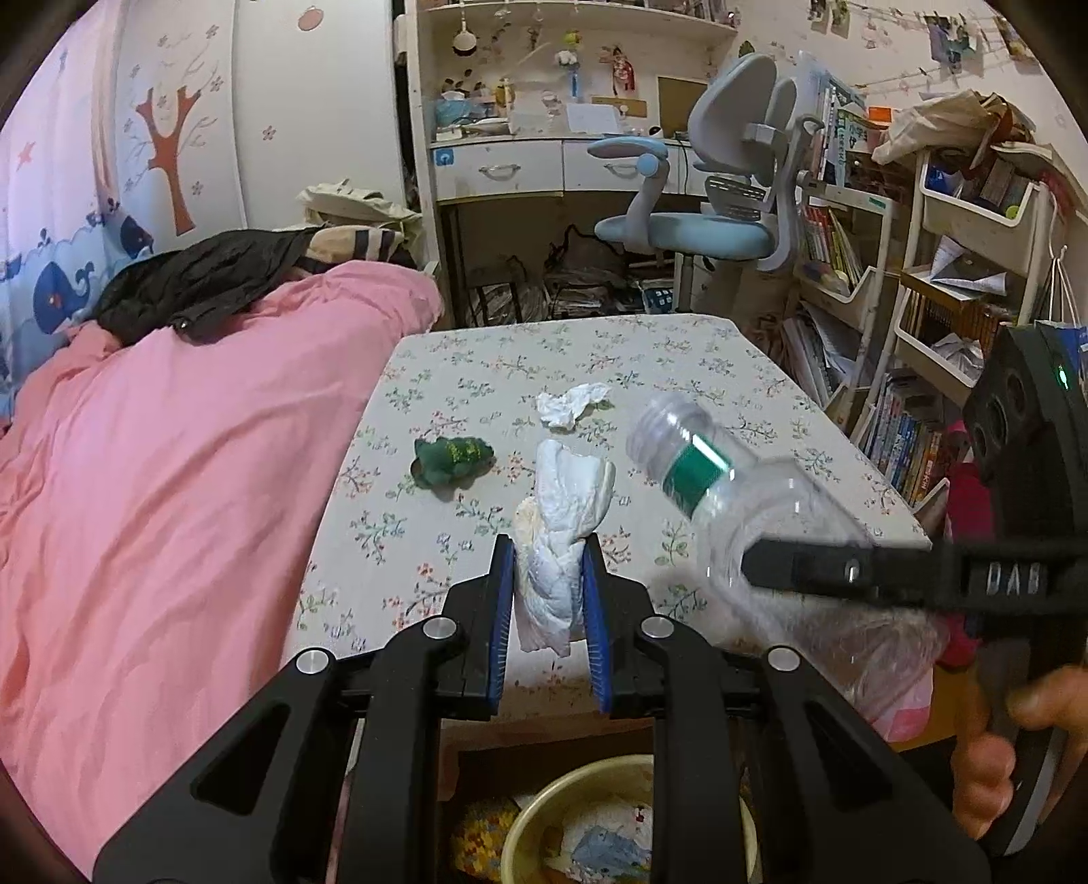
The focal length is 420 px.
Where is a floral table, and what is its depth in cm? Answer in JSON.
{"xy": [679, 352], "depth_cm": 51.8}
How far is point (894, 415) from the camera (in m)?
0.707
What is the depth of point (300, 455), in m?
0.336
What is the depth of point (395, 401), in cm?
44.5
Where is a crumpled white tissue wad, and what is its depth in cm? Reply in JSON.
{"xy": [565, 525], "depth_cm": 11.3}
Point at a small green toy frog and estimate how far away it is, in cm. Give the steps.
Pixel: (451, 460)
Edge pixels: (451, 438), (451, 490)
Size in pixels = 490 - 438 = 52 px
True size ~ 4.3 cm
Depth = focal length * true size / size in pixels = 420 * 4.3 / 52 = 34.7 cm
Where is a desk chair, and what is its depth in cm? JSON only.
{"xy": [695, 223], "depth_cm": 75.0}
